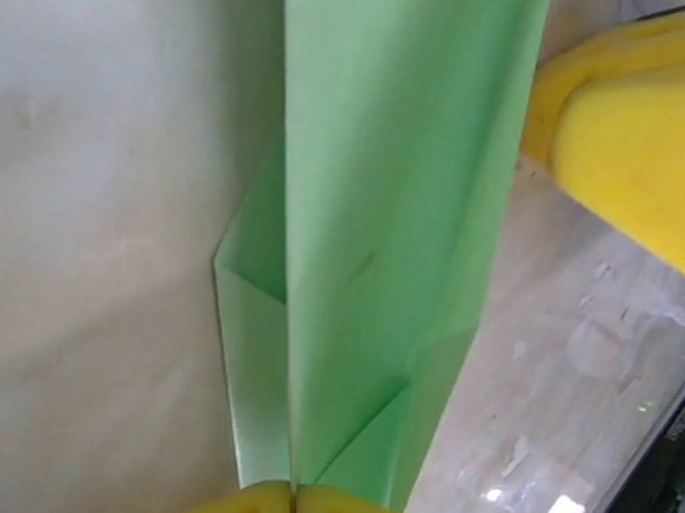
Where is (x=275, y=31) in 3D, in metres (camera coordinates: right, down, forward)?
(-0.007, -0.025, 0.073)

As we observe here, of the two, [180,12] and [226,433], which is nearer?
[180,12]

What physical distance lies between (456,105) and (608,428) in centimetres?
21.0

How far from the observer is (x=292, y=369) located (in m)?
0.089

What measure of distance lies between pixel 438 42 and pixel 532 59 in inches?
1.03

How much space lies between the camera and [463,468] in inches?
6.29

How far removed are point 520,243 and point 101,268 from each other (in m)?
0.100

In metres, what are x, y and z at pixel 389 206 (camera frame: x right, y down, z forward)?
(0.007, -0.007, 0.096)

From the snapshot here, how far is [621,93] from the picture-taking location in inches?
3.82

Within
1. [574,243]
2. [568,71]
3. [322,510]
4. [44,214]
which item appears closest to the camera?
[44,214]

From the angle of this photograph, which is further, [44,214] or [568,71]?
[568,71]

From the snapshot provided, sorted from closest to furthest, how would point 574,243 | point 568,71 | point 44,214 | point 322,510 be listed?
point 44,214, point 322,510, point 568,71, point 574,243

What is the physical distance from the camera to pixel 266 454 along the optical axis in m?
0.094

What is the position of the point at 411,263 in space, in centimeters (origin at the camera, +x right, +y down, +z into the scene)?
(1.1, 0.1, 10.5)

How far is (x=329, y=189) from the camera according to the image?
85 millimetres

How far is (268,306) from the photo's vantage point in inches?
3.29

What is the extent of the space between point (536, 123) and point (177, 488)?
3.40 inches

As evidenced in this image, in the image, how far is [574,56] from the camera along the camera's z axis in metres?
0.122

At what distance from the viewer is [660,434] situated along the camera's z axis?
0.379 m

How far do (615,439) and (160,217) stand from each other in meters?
0.266

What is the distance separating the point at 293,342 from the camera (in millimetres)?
88

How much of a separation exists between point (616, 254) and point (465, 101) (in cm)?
11.8

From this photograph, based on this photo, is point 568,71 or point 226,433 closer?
point 226,433
